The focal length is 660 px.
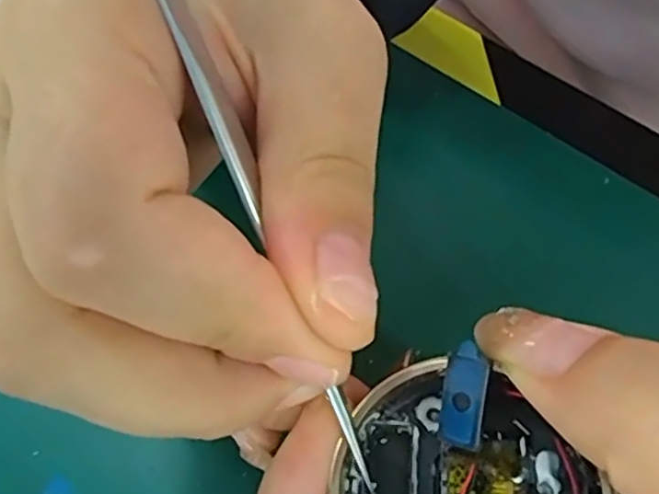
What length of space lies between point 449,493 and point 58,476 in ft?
0.362

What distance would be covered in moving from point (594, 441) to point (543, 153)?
137 millimetres

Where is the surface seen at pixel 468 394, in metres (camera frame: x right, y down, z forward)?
(0.022, 0.024, 0.106)

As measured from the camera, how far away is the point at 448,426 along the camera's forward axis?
0.108 meters

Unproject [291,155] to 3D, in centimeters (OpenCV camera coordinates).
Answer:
(-0.6, -1.4, 10.2)

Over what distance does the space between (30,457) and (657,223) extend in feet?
0.621

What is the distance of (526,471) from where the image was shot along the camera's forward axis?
0.108 meters

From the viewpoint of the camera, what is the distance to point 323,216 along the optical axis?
9.7 centimetres

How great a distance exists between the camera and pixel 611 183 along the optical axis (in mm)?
205

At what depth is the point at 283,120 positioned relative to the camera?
0.107m

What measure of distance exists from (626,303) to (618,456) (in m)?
0.114

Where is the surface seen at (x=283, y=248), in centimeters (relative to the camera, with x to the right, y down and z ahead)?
(-0.7, 0.1, 9.5)

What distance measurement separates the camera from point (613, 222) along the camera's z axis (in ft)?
0.663

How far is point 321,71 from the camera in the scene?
110mm

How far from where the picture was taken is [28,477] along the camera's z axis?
16.8 cm

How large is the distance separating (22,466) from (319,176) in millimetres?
127

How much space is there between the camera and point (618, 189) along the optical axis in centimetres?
20.4

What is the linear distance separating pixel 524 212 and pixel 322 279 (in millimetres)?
135
